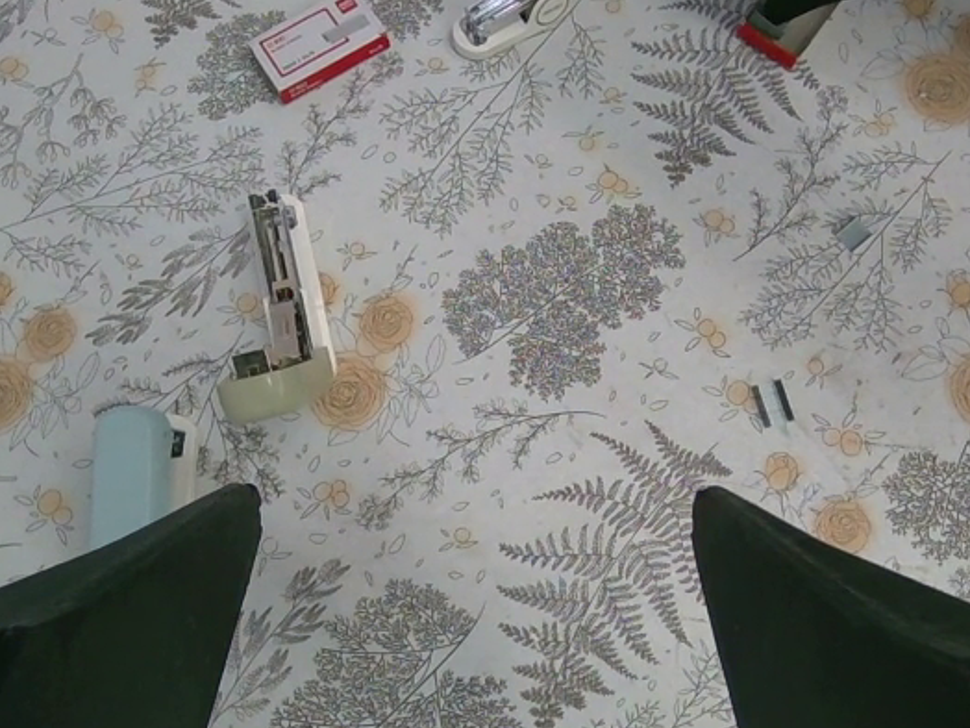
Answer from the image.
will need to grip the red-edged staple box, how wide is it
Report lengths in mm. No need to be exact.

about 40 mm

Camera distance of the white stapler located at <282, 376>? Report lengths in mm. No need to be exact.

about 253 mm

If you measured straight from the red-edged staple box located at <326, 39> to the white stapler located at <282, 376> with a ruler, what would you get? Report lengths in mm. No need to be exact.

about 235 mm

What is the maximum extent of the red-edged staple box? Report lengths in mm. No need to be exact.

about 66 mm

